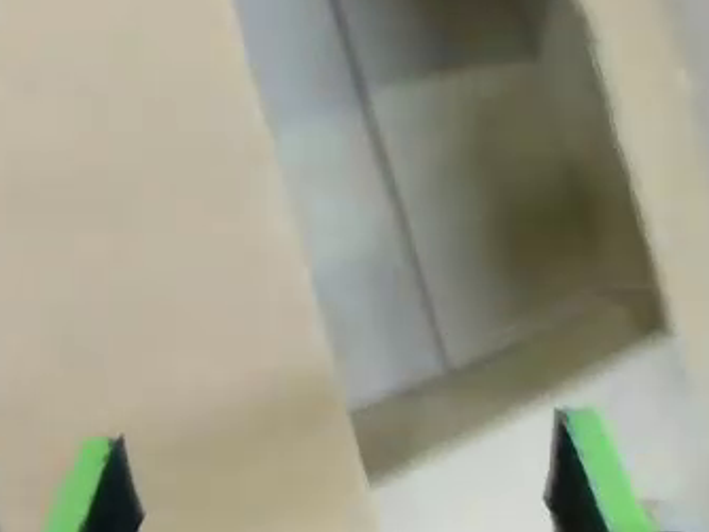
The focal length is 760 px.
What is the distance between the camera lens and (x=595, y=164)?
1.473 feet

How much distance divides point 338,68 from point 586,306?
209mm

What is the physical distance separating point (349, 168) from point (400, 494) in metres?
0.176

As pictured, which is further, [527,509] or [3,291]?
[527,509]

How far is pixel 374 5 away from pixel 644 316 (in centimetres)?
22.8

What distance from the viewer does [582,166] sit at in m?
0.454

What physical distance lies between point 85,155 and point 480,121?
26.4 cm

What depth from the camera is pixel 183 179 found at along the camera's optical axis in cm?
22.9

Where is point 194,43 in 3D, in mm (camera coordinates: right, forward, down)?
(-49, 226, -69)

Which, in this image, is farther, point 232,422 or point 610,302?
point 610,302

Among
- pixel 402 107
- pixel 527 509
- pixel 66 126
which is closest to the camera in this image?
pixel 66 126

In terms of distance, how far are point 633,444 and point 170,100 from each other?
26.0 centimetres

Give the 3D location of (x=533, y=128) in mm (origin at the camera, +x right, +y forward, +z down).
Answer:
(109, 449, -82)

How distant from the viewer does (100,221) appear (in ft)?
0.744

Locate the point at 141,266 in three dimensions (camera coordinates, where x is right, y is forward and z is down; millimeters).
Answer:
(-66, 229, 0)

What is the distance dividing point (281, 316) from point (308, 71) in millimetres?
192

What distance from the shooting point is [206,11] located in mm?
225

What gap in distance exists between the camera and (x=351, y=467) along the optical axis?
0.240 m

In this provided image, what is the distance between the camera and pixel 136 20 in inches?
8.80

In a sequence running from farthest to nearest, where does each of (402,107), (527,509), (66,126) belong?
(402,107)
(527,509)
(66,126)

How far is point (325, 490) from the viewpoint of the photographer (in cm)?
23.9

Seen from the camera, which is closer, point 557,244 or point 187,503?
point 187,503

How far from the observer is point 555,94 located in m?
0.450
